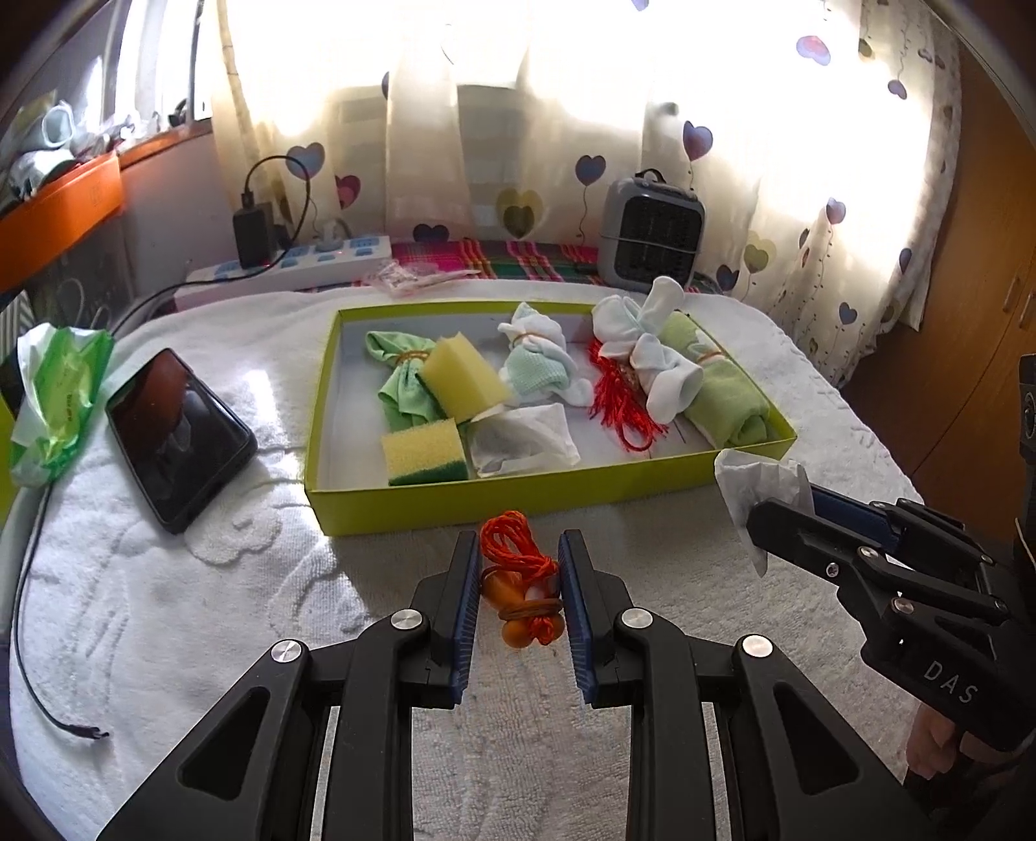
**Question:** What's the camera's distance to the yellow-and-green sponge block at pixel (x=426, y=453), in m?
**Answer:** 0.165 meters.

**Question:** Would the yellow-and-green sponge block at pixel (x=426, y=453) go between two walls 0.08 meters apart?
**Answer:** Yes.

**Question:** How far does the camera sit from the green towel at pixel (x=728, y=410), in m?
**Answer:** 0.214 meters.

